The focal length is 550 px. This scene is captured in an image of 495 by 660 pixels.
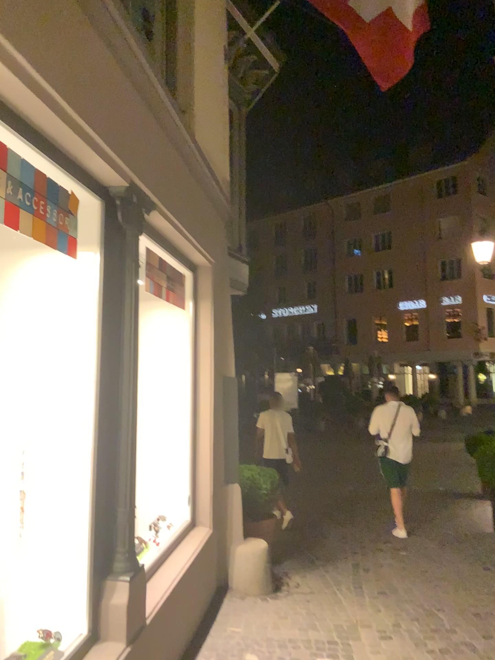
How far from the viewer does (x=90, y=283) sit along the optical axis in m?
2.80

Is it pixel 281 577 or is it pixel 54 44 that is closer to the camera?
pixel 54 44

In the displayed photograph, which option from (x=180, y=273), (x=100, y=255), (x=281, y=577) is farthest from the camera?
(x=281, y=577)

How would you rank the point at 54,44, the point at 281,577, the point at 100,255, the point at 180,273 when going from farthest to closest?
1. the point at 281,577
2. the point at 180,273
3. the point at 100,255
4. the point at 54,44

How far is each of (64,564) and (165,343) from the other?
239 centimetres

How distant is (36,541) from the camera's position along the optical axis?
270 centimetres

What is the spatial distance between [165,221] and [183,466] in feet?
7.20

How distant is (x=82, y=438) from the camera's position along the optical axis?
8.93 ft

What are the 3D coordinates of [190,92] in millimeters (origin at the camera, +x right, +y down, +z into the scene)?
(-429, -1771, 4246)

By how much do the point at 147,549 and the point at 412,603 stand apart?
2253mm

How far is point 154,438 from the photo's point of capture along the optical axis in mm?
4777

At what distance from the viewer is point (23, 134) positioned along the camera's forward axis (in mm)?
2121

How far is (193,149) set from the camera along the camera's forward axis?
406 cm

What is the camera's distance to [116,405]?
2861mm

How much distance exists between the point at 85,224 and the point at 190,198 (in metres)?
1.57

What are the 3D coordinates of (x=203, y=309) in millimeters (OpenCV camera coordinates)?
(-383, -120, 4941)

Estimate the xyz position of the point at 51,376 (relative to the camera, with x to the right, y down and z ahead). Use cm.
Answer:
(-98, 27, 276)

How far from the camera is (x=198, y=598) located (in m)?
4.10

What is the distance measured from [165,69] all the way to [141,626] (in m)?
3.55

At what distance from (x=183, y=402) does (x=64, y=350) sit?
2.09 meters

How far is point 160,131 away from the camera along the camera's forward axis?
3221 millimetres

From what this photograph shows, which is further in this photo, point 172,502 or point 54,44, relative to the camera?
point 172,502

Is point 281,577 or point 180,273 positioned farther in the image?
point 281,577
